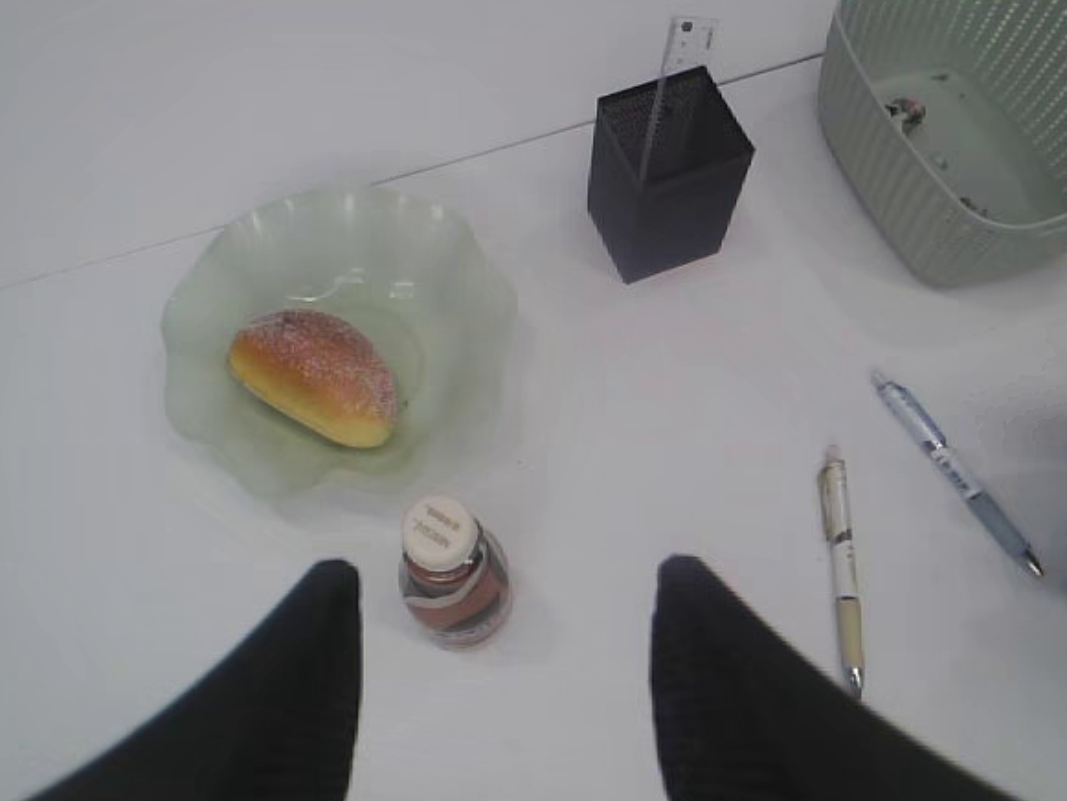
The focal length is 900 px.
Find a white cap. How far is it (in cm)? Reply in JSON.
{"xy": [441, 530], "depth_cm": 38.4}
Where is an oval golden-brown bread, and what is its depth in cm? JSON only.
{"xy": [302, 361], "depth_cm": 53.4}
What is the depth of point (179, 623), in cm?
53.9
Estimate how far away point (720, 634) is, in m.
0.10
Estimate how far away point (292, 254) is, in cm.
60.5
